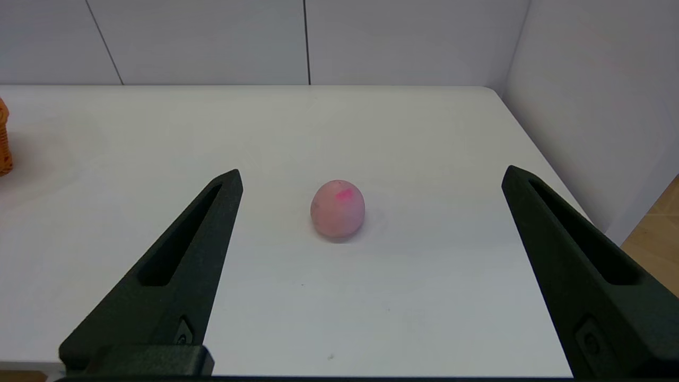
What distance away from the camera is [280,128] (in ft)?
1.813

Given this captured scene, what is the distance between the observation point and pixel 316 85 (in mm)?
694

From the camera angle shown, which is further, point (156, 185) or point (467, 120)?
point (467, 120)

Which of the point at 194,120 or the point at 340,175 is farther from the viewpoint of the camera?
the point at 194,120

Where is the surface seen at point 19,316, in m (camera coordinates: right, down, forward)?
(-0.279, 0.108, 0.298)

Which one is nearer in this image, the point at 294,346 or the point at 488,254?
the point at 294,346

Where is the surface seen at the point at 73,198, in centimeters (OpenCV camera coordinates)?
(-33.2, 0.7, 42.3)

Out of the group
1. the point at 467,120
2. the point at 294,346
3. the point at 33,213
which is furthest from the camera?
the point at 467,120

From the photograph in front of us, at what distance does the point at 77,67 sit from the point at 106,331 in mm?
836

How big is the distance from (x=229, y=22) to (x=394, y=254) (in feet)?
1.729

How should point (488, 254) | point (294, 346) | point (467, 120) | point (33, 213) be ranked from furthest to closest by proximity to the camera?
point (467, 120), point (33, 213), point (488, 254), point (294, 346)

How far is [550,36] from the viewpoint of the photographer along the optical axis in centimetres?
52.2

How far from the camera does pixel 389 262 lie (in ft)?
1.106

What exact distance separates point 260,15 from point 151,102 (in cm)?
26.0

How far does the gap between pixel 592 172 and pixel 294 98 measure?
482 millimetres

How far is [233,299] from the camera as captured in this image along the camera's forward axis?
0.308 metres

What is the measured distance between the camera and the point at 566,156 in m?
0.474

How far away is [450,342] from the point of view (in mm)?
274

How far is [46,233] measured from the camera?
1.233 feet

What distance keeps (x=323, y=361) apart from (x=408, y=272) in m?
0.115

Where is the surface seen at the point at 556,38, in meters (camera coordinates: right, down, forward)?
(0.322, -0.229, 0.505)

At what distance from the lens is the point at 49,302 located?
308 millimetres

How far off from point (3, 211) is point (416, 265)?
1.580ft
